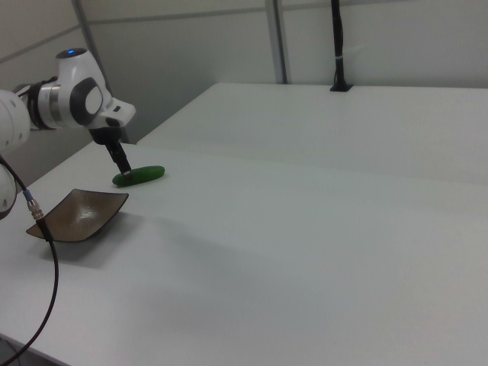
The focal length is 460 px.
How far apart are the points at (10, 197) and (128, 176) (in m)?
0.549
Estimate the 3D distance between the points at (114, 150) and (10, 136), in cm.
40.4
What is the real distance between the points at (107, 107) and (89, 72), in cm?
9.8
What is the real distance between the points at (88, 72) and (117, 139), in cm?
19.1
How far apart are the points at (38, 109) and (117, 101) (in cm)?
19.5
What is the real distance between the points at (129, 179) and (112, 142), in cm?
11.4
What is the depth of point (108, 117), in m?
1.073
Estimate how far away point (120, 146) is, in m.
1.175
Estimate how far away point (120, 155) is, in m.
1.135
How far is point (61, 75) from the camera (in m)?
0.978
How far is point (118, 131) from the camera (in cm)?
114.1
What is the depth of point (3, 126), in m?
0.725
